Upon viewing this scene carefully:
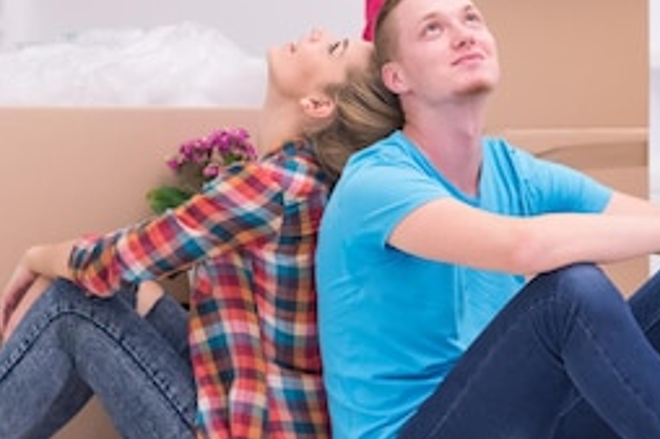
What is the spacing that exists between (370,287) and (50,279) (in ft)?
1.65

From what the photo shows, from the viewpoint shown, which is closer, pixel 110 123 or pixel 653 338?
pixel 653 338

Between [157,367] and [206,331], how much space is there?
0.23 feet

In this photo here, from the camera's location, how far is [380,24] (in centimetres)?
499

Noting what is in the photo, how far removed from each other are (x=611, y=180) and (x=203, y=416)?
0.98 meters

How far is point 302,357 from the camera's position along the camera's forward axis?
5.21 meters

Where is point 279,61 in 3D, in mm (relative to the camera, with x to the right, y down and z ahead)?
(-58, -180, 5313)

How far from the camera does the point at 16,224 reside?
5745 millimetres

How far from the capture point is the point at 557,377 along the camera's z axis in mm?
4557

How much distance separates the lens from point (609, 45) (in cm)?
598

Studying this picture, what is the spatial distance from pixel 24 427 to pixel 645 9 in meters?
1.18

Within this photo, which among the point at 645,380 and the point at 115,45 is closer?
the point at 645,380

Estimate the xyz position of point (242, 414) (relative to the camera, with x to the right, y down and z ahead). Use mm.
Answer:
(-95, 213, 5124)

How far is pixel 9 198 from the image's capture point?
227 inches

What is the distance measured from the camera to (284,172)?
5179mm

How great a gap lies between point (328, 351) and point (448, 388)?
0.33m

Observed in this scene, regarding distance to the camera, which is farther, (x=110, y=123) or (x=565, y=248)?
(x=110, y=123)

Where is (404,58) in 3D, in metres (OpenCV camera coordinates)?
(0.08, -0.17, 4.90)

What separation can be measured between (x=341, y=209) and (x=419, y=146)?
0.12 metres

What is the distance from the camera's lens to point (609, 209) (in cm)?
504

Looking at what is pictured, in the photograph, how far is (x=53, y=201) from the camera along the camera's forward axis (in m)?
5.75
